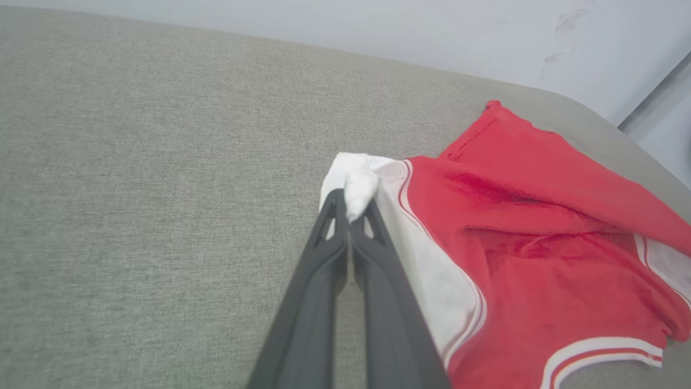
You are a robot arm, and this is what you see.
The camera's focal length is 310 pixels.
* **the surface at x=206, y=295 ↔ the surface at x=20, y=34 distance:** 333 millimeters
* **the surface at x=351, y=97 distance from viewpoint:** 336 millimeters
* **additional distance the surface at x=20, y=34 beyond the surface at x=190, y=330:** 126 millimeters
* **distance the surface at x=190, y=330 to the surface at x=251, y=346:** 31 millimeters
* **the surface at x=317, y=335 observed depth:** 62 millimeters
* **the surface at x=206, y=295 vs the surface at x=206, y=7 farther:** the surface at x=206, y=7
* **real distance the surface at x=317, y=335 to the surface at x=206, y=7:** 638 millimeters
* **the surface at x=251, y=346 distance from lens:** 165 millimeters
